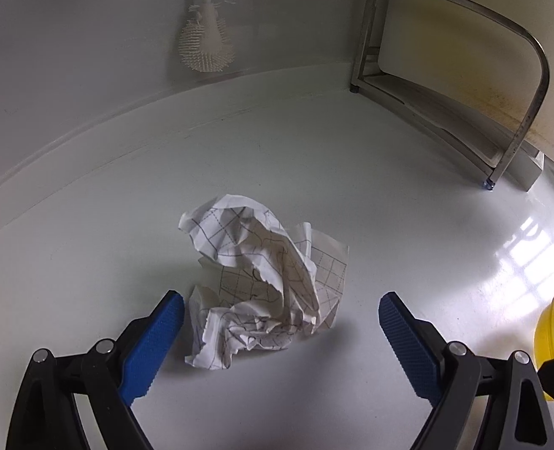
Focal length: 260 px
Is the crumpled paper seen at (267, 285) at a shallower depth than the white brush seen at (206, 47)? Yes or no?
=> yes
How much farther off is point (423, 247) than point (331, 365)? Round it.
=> 4 centimetres
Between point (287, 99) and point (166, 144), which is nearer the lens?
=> point (166, 144)
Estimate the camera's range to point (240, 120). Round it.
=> 24 centimetres
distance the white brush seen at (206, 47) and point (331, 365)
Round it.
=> 24 centimetres
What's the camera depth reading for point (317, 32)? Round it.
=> 22 centimetres
